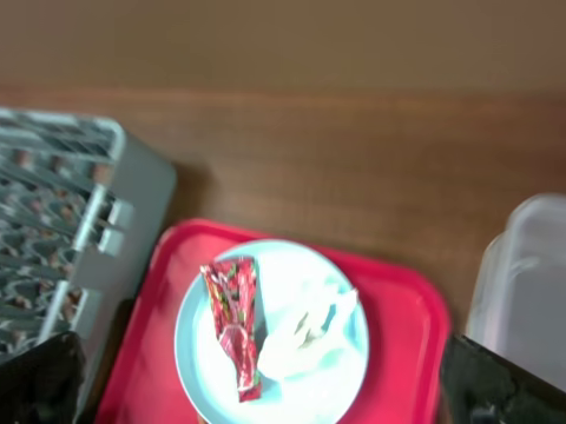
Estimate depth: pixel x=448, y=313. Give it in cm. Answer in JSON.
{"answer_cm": 34.8}
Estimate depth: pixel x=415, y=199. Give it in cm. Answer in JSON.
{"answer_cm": 38.8}
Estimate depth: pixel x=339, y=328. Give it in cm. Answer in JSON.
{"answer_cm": 35.6}
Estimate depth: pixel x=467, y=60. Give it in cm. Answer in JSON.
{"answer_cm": 36.3}
